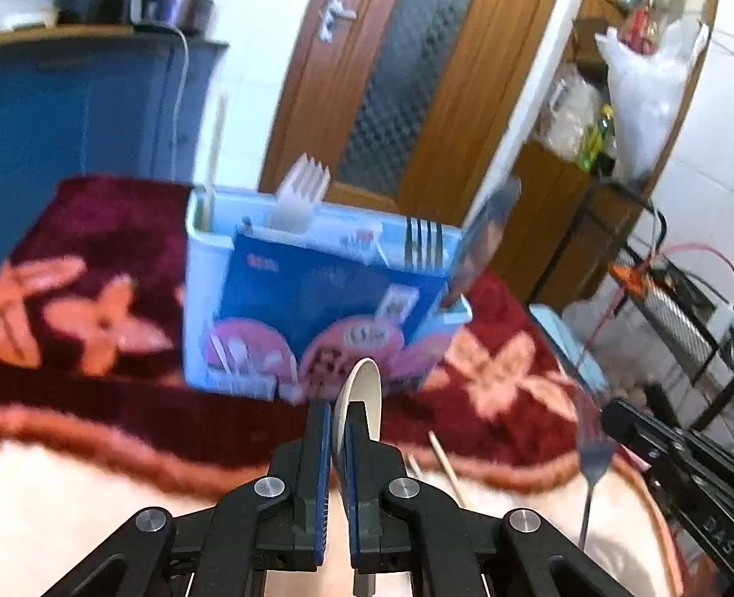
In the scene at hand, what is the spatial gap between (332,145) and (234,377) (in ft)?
4.423

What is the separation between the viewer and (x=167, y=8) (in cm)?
86.6

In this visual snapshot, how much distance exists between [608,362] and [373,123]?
1.179 metres

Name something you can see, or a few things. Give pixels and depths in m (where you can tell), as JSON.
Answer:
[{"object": "white spoon", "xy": [360, 394]}, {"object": "fork", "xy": [594, 458]}, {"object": "red flowered blanket", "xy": [101, 233], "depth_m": 0.308}]

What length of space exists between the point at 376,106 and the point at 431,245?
4.098 feet

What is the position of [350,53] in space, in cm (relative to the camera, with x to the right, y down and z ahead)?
(-4.6, -89.5, 120.1)

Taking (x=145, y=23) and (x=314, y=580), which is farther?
(x=145, y=23)

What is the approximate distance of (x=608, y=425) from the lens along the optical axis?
162mm

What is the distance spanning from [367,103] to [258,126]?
1.434 ft

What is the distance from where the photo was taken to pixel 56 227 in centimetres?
28.8

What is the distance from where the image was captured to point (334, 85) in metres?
1.271

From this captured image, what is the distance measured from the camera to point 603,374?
545 millimetres

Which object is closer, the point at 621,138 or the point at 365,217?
the point at 365,217

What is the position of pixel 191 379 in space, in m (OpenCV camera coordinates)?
(-0.113, 0.052, 0.227)

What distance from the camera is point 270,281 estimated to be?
0.611 ft

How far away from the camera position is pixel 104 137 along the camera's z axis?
716 mm

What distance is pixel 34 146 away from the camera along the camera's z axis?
18.63 inches

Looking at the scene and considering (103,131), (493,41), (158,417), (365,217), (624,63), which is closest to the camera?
(158,417)
